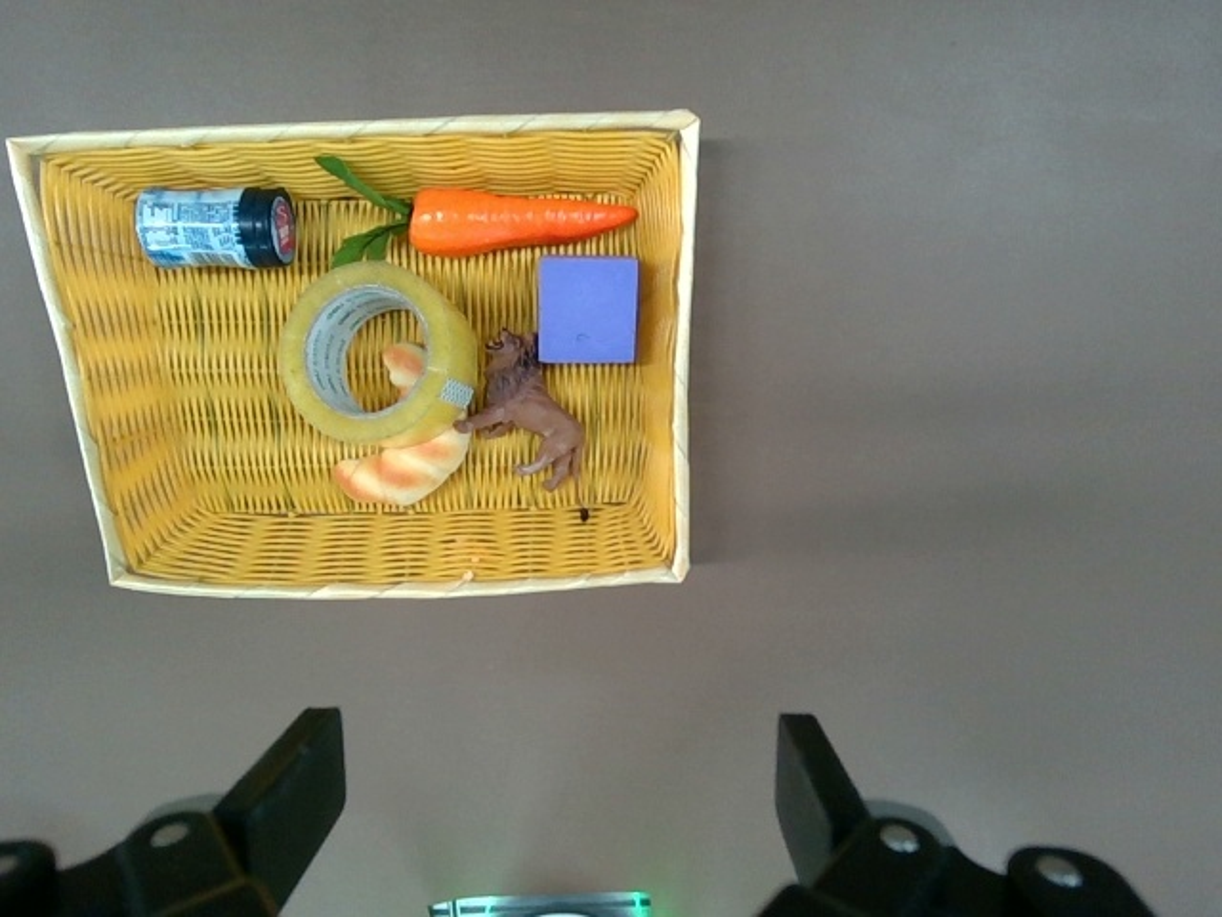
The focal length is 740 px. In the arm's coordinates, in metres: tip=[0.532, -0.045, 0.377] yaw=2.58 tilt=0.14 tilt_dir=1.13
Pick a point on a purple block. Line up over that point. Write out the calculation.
Purple block: at (587, 295)
Going straight down, the gripper lands at: (585, 411)
Error right in the image ≈ 0.003 m
Error up in the image ≈ 0.083 m
Image right, in the arm's axes = (cos(yaw), sin(yaw)) = (cos(2.58), sin(2.58)) = (-0.846, 0.533)
Image up, in the arm's axes = (-sin(yaw), cos(yaw)) = (-0.533, -0.846)
Move = error right × image right + error up × image up = 0.003 × (-0.846, 0.533) + 0.083 × (-0.533, -0.846) = (-0.047, -0.069) m
Target = tip + move = (0.532, -0.045) + (-0.047, -0.069) = (0.485, -0.114) m
Distance to move = √((-0.047)² + (-0.069)²) = 0.083 m
Lined up before the move (within 0.02 m)? 0.083 ≥ 0.02, so no
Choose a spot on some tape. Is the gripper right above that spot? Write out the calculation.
Tape: at (346, 297)
Going straight down, the gripper lands at: (585, 411)
Error right in the image ≈ -0.147 m
Error up in the image ≈ 0.084 m
Image right, in the arm's axes = (cos(yaw), sin(yaw)) = (cos(2.58), sin(2.58)) = (-0.846, 0.533)
Image up, in the arm's axes = (-sin(yaw), cos(yaw)) = (-0.533, -0.846)
Move = error right × image right + error up × image up = -0.147 × (-0.846, 0.533) + 0.084 × (-0.533, -0.846) = (0.080, -0.149) m
Target = tip + move = (0.532, -0.045) + (0.080, -0.149) = (0.612, -0.194) m
Distance to move = √(0.080² + (-0.149)²) = 0.169 m
Lined up (within 0.02 m)? 0.169 ≥ 0.02, so no
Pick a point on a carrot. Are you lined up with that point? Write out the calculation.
Carrot: at (455, 224)
Going straight down, the gripper lands at: (585, 411)
Error right in the image ≈ -0.078 m
Error up in the image ≈ 0.126 m
Image right, in the arm's axes = (cos(yaw), sin(yaw)) = (cos(2.58), sin(2.58)) = (-0.846, 0.533)
Image up, in the arm's axes = (-sin(yaw), cos(yaw)) = (-0.533, -0.846)
Move = error right × image right + error up × image up = -0.078 × (-0.846, 0.533) + 0.126 × (-0.533, -0.846) = (-0.001, -0.148) m
Target = tip + move = (0.532, -0.045) + (-0.001, -0.148) = (0.531, -0.193) m
Distance to move = √((-0.001)² + (-0.148)²) = 0.148 m
Lined up (within 0.02 m)? 0.148 ≥ 0.02, so no
